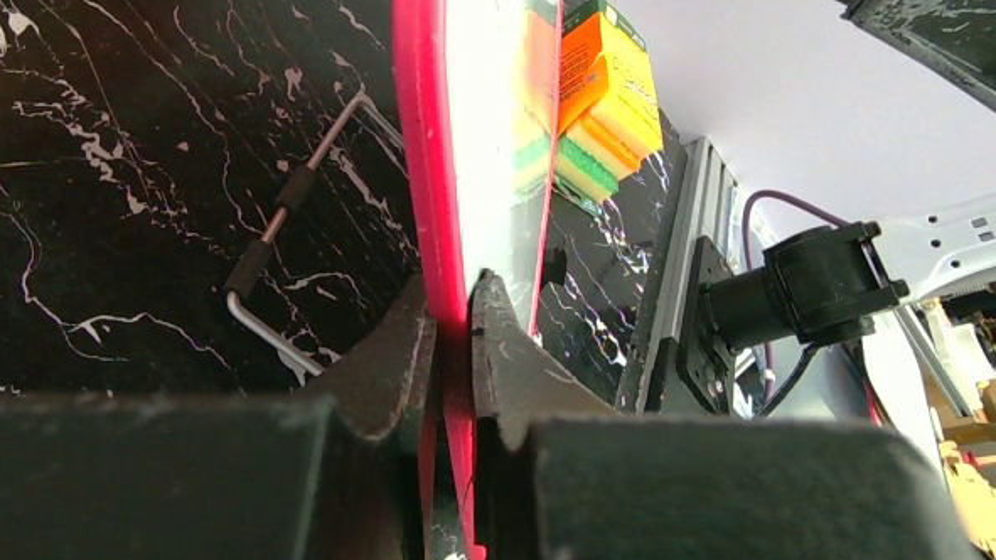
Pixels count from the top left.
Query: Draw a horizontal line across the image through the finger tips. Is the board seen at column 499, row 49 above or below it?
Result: above
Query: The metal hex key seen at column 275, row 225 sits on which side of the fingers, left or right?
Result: left
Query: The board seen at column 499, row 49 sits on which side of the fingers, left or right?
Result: right
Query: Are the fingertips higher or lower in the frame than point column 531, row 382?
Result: higher
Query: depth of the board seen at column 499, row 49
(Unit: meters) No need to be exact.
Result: 0.14
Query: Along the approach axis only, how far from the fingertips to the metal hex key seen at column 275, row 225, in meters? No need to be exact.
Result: 0.10
